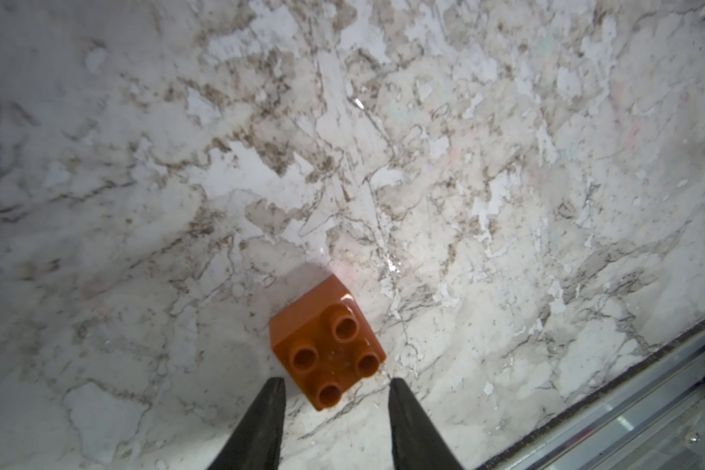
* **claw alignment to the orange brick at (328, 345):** 0.1 centimetres left; 1.6 centimetres up.
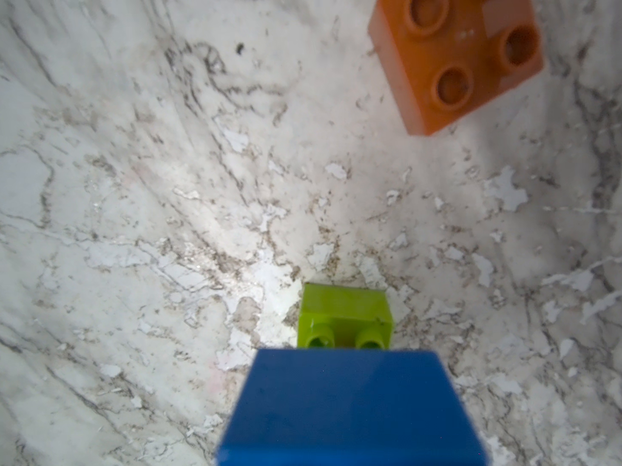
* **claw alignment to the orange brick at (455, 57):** 2.9 centimetres right; 9.6 centimetres up.
